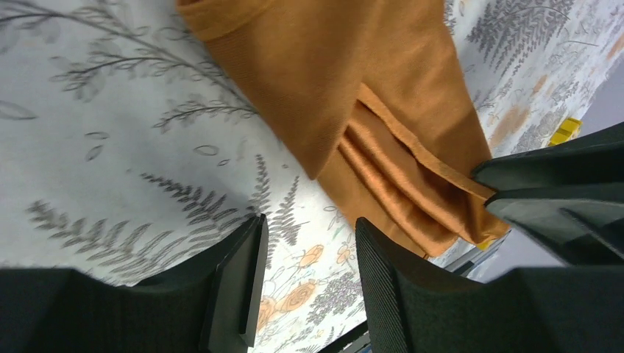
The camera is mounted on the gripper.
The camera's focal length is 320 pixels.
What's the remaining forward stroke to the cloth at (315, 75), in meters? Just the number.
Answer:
0.010
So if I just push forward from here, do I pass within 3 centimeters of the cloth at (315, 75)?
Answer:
No
